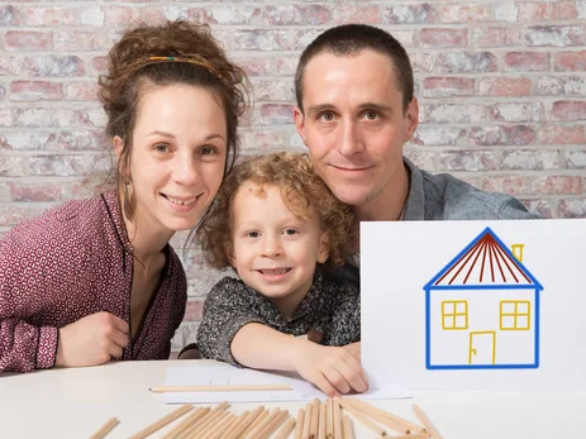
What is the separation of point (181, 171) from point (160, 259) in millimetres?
393

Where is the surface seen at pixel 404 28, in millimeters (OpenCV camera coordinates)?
(410, -703, 2984)

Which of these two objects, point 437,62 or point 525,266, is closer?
point 525,266

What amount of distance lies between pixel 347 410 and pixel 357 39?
95 cm

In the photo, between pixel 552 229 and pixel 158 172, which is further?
pixel 158 172

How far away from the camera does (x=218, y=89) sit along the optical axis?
174 cm

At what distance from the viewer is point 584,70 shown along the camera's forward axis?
3.04 metres

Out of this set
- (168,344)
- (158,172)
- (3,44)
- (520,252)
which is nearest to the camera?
(520,252)

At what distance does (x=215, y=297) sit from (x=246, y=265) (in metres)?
0.10

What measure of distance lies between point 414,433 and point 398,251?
321 millimetres

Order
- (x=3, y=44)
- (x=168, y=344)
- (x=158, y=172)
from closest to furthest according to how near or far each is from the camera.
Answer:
(x=158, y=172), (x=168, y=344), (x=3, y=44)

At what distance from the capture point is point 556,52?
9.91 feet

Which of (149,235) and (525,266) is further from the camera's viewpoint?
(149,235)

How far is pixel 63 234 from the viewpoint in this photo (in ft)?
5.42

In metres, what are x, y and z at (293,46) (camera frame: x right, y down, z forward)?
(0.00, -0.64, 2.97)

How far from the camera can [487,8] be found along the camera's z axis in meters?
2.99

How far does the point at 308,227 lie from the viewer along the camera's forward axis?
172 centimetres

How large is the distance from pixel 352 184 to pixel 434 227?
0.46 metres

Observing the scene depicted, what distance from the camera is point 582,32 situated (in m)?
3.02

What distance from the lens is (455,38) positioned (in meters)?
3.00

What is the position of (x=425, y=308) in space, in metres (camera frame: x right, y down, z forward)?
(0.22, 0.15, 1.35)

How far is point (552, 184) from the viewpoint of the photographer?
10.1 ft

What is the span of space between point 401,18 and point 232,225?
1547 mm
